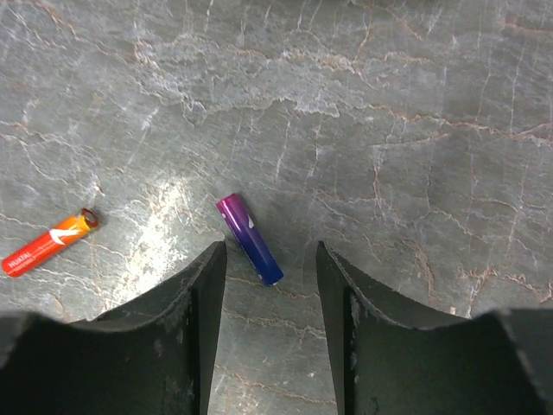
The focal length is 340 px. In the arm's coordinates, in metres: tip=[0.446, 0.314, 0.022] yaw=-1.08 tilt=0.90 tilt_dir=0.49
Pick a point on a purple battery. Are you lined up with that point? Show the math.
Purple battery: pixel (231, 207)
Where the gripper would land if lowered vertically: (269, 249)
Offset right in the picture: about -0.017 m
Offset up in the picture: about 0.018 m
Picture right, in the arm's axes = (cos(yaw), sin(yaw)) = (cos(-1.08), sin(-1.08)) = (0.471, -0.882)
Picture up, in the arm's axes = (-sin(yaw), cos(yaw)) = (0.882, 0.471)
Move = offset right * picture right + offset up * picture up = -0.017 * (0.471, -0.882) + 0.018 * (0.882, 0.471) = (0.008, 0.023) m
Goal = tip + move = (0.446, 0.314) + (0.008, 0.023) = (0.454, 0.337) m
Distance to move = sqrt(0.008^2 + 0.023^2) = 0.024 m
Lined up (within 0.02 m)? 0.024 >= 0.02, so no
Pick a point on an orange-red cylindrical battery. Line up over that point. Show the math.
Orange-red cylindrical battery: pixel (75, 226)
Where the gripper would land if lowered vertically: (269, 249)
Offset right in the picture: about -0.084 m
Offset up in the picture: about 0.010 m
Picture right, in the arm's axes = (cos(yaw), sin(yaw)) = (cos(-1.08), sin(-1.08)) = (0.471, -0.882)
Picture up, in the arm's axes = (-sin(yaw), cos(yaw)) = (0.882, 0.471)
Move = offset right * picture right + offset up * picture up = -0.084 * (0.471, -0.882) + 0.010 * (0.882, 0.471) = (-0.031, 0.079) m
Goal = tip + move = (0.446, 0.314) + (-0.031, 0.079) = (0.415, 0.393) m
Distance to move = sqrt((-0.031)^2 + 0.079^2) = 0.085 m
Already lined up (within 0.02 m)? 0.085 >= 0.02, so no
